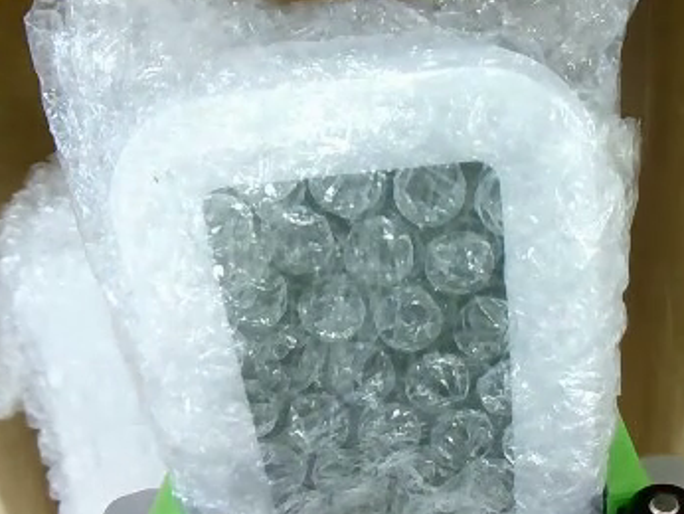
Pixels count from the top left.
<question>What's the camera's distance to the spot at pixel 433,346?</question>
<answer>9.7 centimeters.</answer>
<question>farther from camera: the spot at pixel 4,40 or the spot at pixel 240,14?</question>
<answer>The spot at pixel 4,40.</answer>
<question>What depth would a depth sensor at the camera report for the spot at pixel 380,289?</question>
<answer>9.5 centimeters.</answer>
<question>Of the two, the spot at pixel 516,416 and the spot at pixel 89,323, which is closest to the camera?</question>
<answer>The spot at pixel 516,416.</answer>
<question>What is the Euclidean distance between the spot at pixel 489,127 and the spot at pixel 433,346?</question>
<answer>3.1 centimeters.</answer>
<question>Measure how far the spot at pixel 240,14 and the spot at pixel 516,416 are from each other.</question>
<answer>7.0 centimeters.</answer>
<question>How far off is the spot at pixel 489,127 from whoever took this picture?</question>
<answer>8.7 centimeters.</answer>
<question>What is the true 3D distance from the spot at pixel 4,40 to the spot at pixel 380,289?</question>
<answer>15.1 centimeters.</answer>
